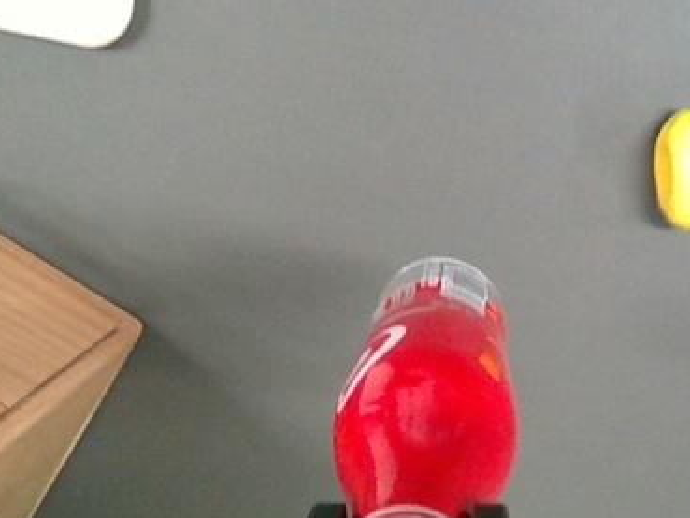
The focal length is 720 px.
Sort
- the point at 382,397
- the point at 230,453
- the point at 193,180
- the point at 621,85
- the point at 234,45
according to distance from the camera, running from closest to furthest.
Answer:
the point at 382,397, the point at 621,85, the point at 234,45, the point at 193,180, the point at 230,453

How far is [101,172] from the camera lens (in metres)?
0.596

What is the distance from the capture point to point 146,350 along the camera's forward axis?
63.7 centimetres

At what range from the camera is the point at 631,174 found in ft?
1.742

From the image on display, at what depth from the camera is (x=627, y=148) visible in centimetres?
52.6

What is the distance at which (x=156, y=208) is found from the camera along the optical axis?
1.960 feet

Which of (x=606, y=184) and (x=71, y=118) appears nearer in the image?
(x=606, y=184)

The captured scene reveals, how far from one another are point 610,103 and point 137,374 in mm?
449

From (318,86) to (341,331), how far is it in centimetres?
19.7

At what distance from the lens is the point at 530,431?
60.6 cm

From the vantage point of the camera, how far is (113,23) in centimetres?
55.6

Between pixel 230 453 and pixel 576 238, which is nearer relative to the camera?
pixel 576 238

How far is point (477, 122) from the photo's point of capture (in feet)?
1.766

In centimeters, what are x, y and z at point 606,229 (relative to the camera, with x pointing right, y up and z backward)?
(20.5, 2.4, -54.6)

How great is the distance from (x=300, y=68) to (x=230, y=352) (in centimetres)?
24.1

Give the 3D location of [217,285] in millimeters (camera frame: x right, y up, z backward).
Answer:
(-102, -22, -609)

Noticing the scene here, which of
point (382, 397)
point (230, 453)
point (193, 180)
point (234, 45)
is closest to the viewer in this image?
point (382, 397)

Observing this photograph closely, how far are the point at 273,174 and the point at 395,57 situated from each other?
12.9cm

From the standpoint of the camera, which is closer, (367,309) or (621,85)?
(621,85)

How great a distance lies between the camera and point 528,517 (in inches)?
24.86

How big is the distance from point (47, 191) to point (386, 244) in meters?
0.270

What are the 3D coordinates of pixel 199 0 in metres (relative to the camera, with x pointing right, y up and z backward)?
(-0.102, 0.185, -0.545)

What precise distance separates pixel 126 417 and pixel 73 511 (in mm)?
120
